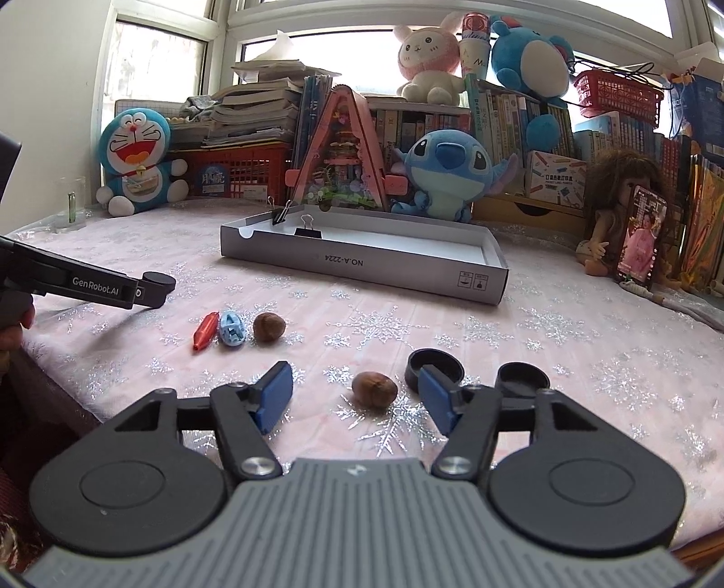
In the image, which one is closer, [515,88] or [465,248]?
[465,248]

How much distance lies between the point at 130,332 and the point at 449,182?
47.7 centimetres

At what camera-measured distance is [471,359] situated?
213mm

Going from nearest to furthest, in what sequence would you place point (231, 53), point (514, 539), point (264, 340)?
point (514, 539) < point (264, 340) < point (231, 53)

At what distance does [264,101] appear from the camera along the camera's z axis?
0.61m

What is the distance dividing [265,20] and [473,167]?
82.6cm

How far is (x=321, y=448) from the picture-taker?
0.448 feet

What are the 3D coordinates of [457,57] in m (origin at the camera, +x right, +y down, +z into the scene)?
(0.223, -0.521, 0.607)

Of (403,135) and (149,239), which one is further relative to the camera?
(403,135)

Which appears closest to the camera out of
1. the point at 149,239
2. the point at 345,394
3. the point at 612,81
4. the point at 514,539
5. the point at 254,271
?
the point at 514,539

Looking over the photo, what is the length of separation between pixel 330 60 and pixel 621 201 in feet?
2.63

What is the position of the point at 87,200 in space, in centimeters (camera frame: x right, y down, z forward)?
(-60.7, -19.7, 55.2)

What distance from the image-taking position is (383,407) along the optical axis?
0.17 m

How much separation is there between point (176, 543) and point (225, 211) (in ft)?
2.13

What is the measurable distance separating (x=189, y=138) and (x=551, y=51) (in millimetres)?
850

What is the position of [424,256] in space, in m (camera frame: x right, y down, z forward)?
(0.059, -0.029, 0.298)

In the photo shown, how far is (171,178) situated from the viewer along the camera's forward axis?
0.68 m

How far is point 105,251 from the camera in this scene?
0.36 metres

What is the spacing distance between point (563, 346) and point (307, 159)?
490 millimetres

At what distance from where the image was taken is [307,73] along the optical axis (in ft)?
2.10

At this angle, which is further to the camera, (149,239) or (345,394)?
(149,239)

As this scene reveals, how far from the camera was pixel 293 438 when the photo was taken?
139mm

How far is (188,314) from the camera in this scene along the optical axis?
0.778 ft
